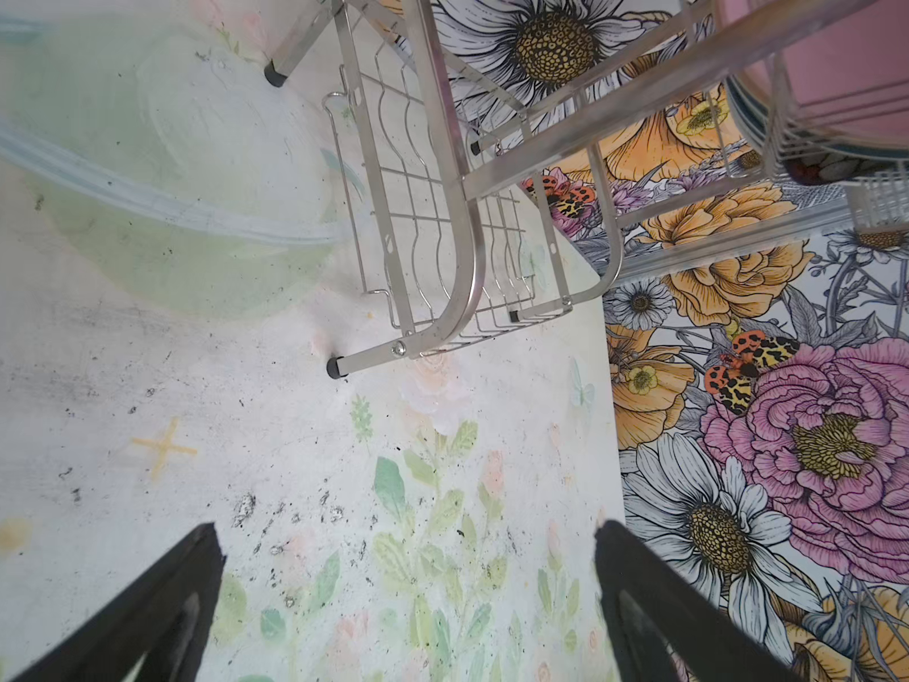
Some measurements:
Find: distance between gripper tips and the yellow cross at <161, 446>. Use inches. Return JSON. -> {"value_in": 7.1}
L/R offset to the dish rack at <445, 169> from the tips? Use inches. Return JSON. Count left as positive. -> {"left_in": -0.8}
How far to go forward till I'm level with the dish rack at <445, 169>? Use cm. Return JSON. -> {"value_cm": 15.5}
